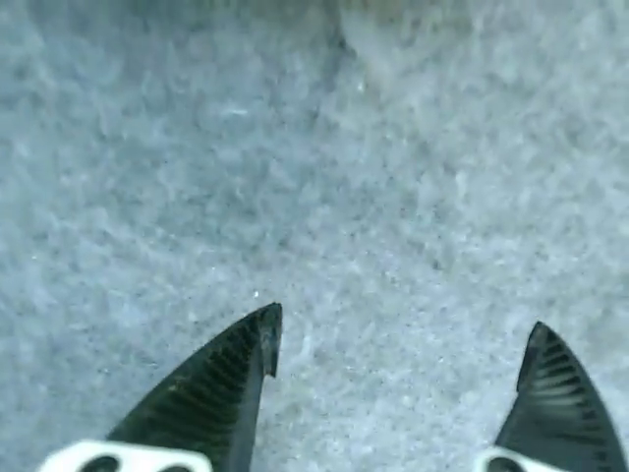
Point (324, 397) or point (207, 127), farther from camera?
Of the two, point (324, 397) and point (207, 127), the farther is point (324, 397).
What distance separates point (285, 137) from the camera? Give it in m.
Point (285, 137) has a depth from the camera of 0.135 m.
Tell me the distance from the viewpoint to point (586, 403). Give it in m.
The camera depth at point (586, 403) is 0.089 m.
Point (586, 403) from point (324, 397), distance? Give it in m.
The direct distance between point (586, 403) and point (324, 397) works out to 0.087 m.
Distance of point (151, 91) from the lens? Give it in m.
The range from the camera to point (151, 91) is 0.131 m.
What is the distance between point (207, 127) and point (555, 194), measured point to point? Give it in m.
A string stretched from point (207, 127) to point (555, 194) would measure 0.111 m.
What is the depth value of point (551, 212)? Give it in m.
In this image, the depth of point (551, 212) is roughly 0.143 m.
